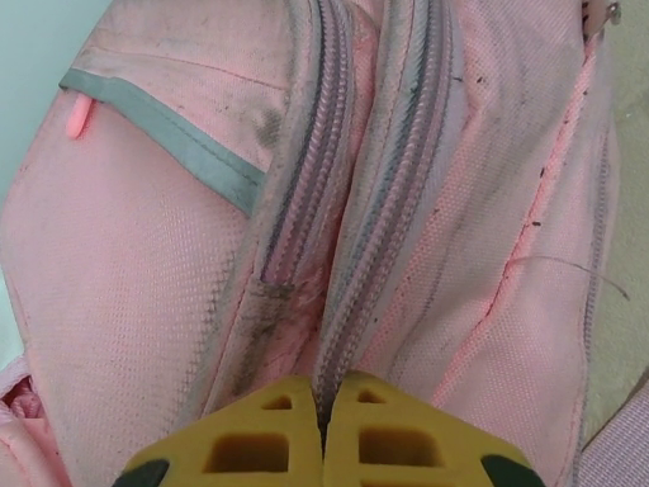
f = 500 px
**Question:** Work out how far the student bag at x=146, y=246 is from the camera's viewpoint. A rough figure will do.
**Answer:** It's roughly 0.13 metres from the lens.

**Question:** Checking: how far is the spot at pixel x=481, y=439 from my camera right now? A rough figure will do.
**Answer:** 0.07 metres.

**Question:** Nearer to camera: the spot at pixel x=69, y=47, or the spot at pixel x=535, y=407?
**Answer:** Closer: the spot at pixel x=535, y=407

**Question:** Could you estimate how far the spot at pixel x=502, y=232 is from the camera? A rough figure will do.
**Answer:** It's roughly 0.11 metres from the lens.

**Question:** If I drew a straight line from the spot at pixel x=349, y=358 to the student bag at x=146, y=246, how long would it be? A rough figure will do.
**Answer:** approx 0.07 metres

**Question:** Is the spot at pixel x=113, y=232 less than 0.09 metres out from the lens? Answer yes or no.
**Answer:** no

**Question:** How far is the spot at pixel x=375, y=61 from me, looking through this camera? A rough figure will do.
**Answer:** Approximately 0.10 metres.

